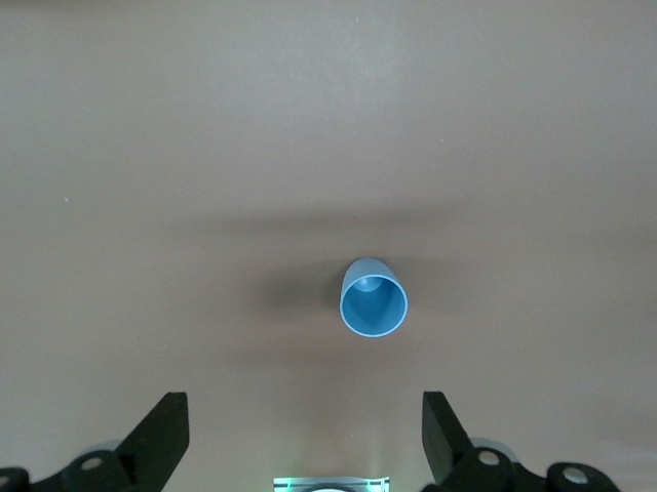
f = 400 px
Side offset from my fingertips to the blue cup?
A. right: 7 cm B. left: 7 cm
A.

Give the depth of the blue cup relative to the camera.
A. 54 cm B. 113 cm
A.

